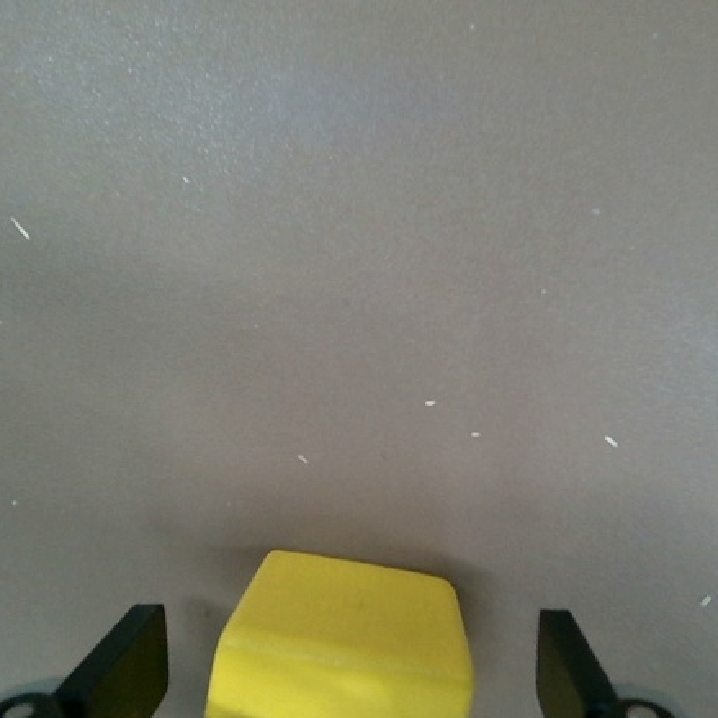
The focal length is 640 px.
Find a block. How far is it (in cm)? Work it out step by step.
Position in the image: (342, 671)
Edge pixels: (212, 664), (472, 695)
Apparent span = √((472 − 212)² + (695 − 664)²) = 262 px
Physical span ≈ 4.7 cm
Depth = focal length × physical span / apparent span = 640 × 4.7 / 262 = 11.5 cm
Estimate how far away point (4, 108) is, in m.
0.15
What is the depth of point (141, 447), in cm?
16.1
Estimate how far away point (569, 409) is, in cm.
16.2
